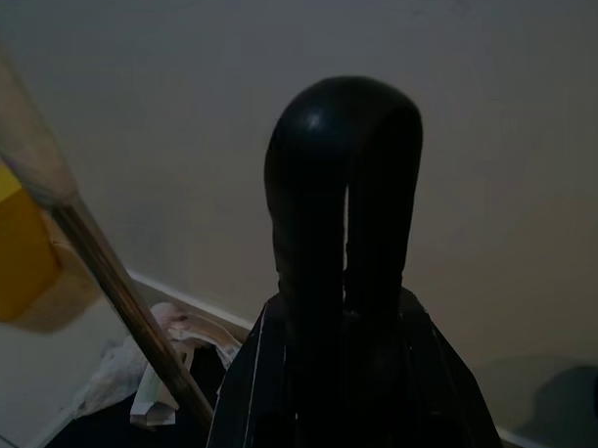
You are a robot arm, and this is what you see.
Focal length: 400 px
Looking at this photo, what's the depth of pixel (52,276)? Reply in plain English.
Around 86.9 cm.
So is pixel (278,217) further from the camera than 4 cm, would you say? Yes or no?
yes
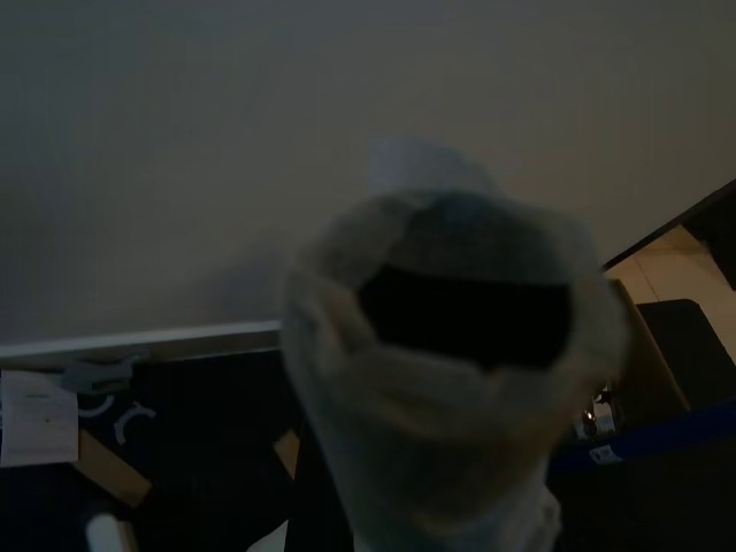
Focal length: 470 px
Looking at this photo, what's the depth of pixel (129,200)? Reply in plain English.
Around 37.3 cm.
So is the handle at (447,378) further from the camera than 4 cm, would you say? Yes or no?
yes
